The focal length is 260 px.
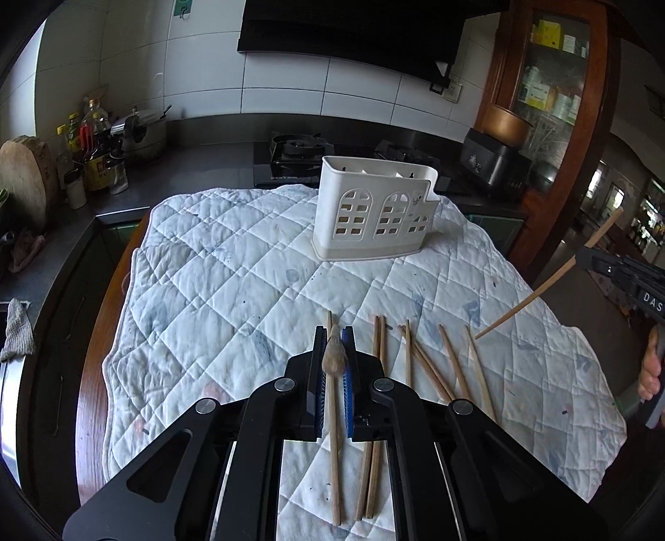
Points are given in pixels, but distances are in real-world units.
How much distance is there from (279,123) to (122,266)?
817mm

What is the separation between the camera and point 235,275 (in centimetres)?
33.3

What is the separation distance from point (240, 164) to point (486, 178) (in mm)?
911

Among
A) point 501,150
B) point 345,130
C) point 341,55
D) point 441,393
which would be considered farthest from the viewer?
point 345,130

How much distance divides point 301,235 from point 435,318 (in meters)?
0.249

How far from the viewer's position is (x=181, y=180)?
0.577 m

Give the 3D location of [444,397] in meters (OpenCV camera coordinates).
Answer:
(0.120, 0.140, 0.238)

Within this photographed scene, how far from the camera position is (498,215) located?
2.753 feet

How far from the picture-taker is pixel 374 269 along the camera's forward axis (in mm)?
387

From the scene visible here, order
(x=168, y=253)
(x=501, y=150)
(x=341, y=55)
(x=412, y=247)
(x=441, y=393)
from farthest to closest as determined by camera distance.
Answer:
(x=501, y=150) > (x=341, y=55) > (x=412, y=247) > (x=168, y=253) > (x=441, y=393)

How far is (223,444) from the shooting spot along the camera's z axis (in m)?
0.061

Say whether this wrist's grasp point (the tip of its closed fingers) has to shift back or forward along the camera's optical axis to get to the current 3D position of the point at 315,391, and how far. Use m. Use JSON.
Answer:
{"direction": "back", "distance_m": 0.052}

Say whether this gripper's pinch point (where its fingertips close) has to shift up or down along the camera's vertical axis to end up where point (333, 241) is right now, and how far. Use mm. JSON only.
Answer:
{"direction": "up", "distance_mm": 75}

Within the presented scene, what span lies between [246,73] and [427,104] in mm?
818

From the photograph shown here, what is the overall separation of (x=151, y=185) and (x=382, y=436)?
29.69 inches

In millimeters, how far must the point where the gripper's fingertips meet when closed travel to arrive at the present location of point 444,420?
74

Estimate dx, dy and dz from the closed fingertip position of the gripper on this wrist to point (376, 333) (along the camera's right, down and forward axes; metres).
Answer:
(0.048, 0.041, 0.164)

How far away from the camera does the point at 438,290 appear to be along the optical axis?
0.377 metres

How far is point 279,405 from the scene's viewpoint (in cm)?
7.1

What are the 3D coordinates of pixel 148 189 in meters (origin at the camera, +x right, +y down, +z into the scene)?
(-0.497, -0.212, 0.525)

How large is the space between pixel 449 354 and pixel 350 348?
0.241 metres

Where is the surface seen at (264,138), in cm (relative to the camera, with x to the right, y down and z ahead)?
(-28.2, -52.3, 90.4)

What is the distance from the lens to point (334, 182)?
305 mm

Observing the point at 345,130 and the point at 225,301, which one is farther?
the point at 345,130

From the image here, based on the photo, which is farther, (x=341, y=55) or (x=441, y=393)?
(x=341, y=55)

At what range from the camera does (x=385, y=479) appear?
171 mm

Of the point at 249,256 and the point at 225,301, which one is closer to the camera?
the point at 225,301
